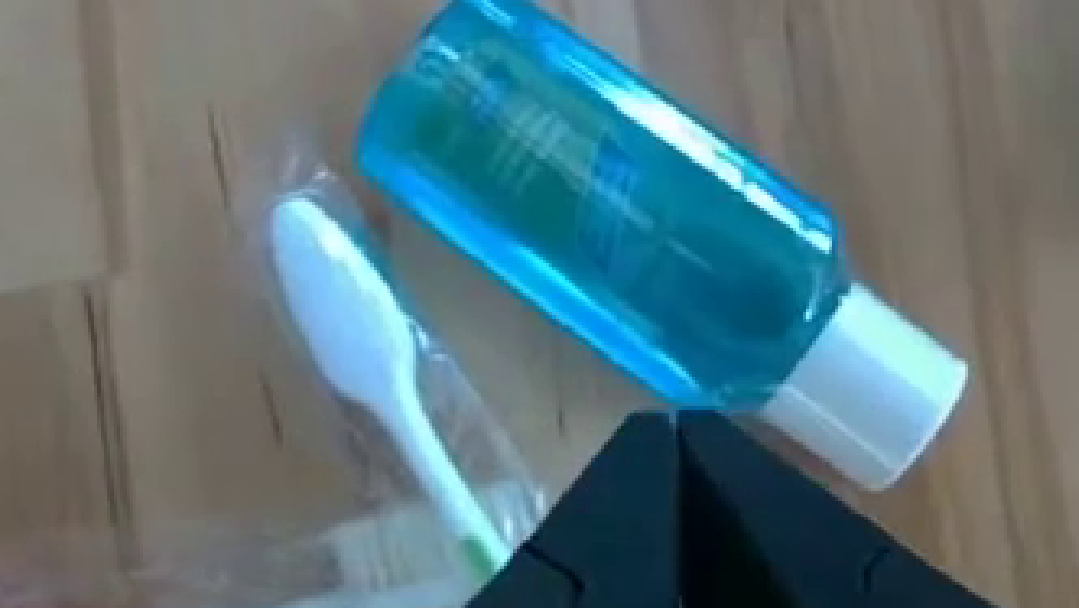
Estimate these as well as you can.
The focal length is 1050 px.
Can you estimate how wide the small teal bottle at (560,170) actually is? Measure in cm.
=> Just about 3.4 cm.
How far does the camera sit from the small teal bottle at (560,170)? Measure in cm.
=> 14.5 cm, roughly.
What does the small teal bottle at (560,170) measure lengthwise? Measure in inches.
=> Maybe 3.5 in.
